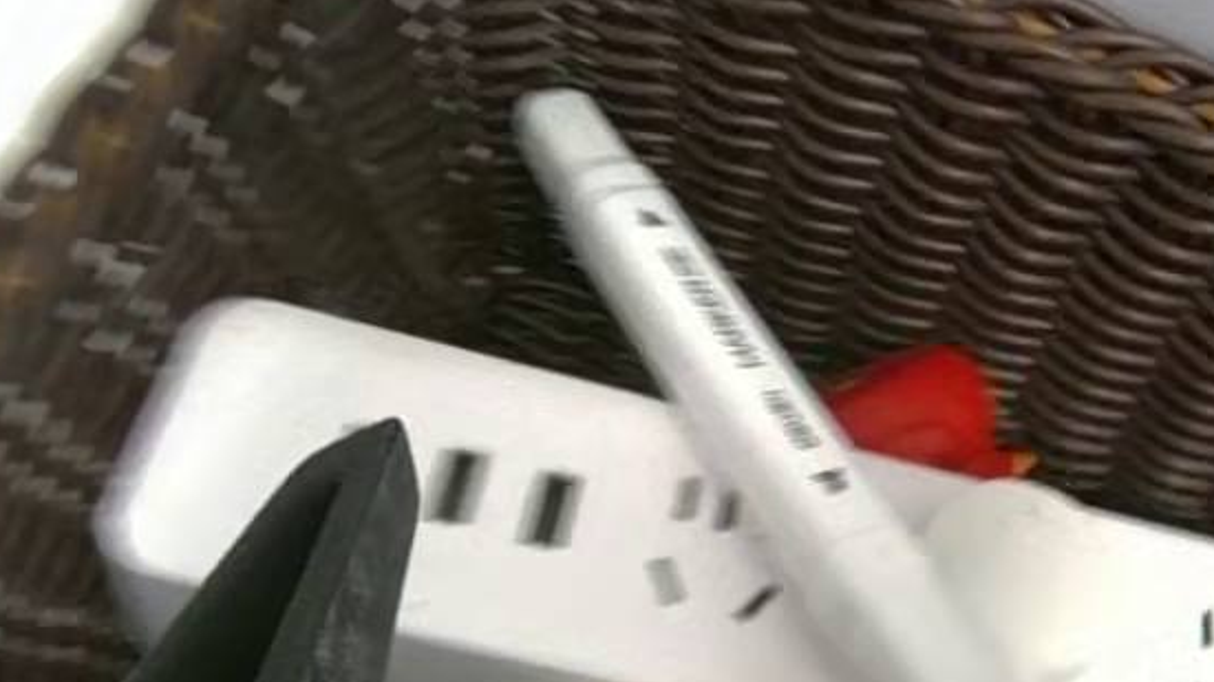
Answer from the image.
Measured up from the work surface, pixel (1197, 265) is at 8 cm.
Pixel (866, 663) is 9 cm above the work surface.
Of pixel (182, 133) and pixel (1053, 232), pixel (182, 133) is higher.
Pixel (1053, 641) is 8 cm above the work surface.
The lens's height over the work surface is 28 cm.
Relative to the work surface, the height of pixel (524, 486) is 8 cm.
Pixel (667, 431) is 8 cm above the work surface.
